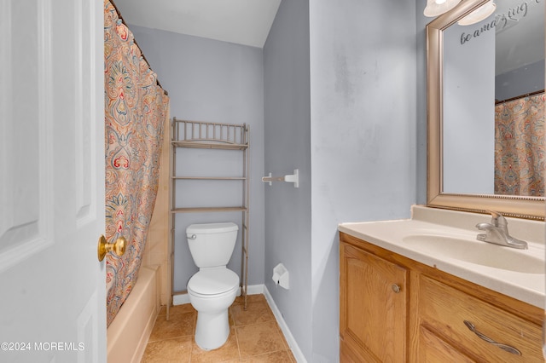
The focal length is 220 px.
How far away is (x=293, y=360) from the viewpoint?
1419 mm

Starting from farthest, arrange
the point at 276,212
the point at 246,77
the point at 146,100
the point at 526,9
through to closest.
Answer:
1. the point at 246,77
2. the point at 276,212
3. the point at 146,100
4. the point at 526,9

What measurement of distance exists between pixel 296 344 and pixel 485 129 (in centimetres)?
163

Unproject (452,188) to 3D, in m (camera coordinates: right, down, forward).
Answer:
(1.00, 0.04, 1.25)

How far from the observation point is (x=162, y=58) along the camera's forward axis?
2.02 metres

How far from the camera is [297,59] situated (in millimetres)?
1396

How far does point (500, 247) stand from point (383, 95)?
0.94 m

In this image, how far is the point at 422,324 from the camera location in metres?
0.80

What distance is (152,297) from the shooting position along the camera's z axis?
1771 mm

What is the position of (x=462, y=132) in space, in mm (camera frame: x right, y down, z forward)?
(1037, -268, 1217)

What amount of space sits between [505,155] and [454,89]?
0.44 m

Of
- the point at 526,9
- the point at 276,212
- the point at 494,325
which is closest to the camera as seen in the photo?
the point at 494,325

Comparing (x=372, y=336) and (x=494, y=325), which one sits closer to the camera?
(x=494, y=325)

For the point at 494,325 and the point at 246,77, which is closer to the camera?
the point at 494,325

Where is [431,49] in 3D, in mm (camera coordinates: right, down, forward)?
(934, -778, 1314)

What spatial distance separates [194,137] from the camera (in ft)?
6.81

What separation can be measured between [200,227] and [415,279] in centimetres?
159

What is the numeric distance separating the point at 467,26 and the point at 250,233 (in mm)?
2112

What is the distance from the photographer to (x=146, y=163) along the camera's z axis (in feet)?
4.93

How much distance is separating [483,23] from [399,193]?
943 mm

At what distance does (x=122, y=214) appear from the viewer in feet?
3.68

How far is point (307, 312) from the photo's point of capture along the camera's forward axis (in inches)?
50.3

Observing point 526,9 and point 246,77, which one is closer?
point 526,9
